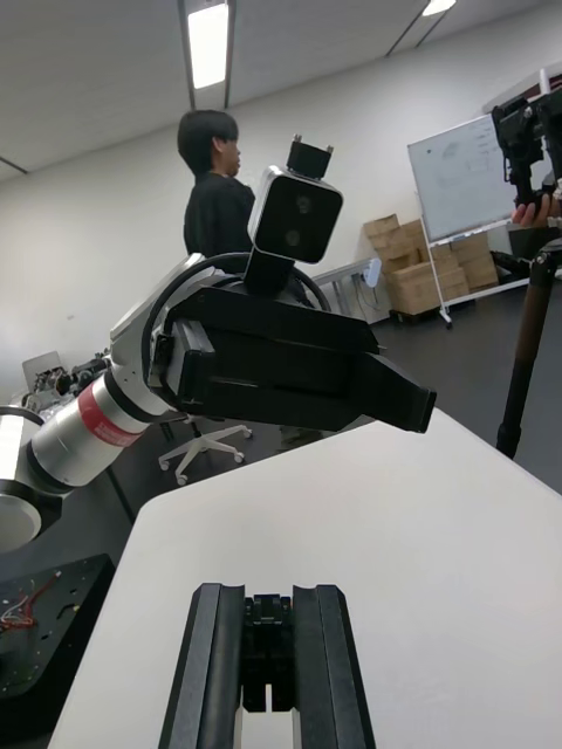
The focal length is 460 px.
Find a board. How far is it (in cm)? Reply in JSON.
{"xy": [463, 178], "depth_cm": 433.1}
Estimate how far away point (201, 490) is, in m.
1.052
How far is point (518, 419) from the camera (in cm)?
108.2
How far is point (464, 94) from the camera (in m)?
4.852
